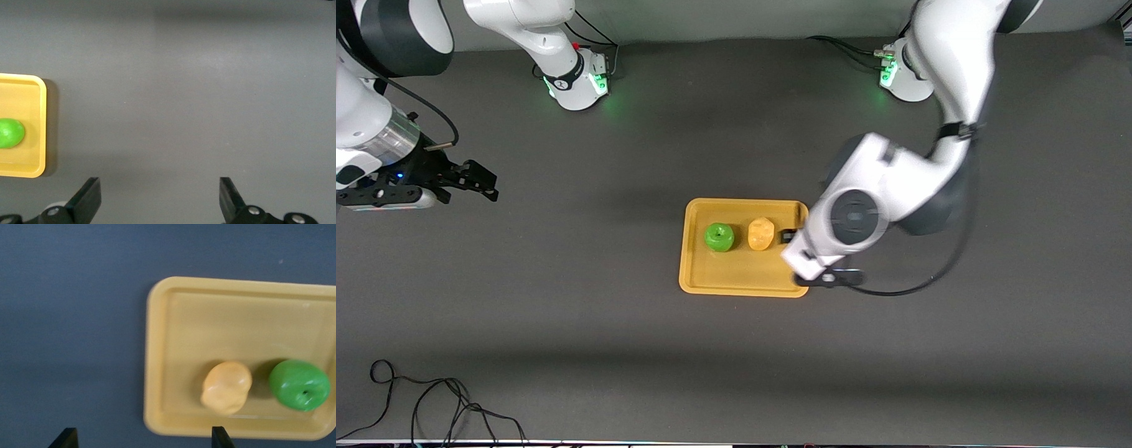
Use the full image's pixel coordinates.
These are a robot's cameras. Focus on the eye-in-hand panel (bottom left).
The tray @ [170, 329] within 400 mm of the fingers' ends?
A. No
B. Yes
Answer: B
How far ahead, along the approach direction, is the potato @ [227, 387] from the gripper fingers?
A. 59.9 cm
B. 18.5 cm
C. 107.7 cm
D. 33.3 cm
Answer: B
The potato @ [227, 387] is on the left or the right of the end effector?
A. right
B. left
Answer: A
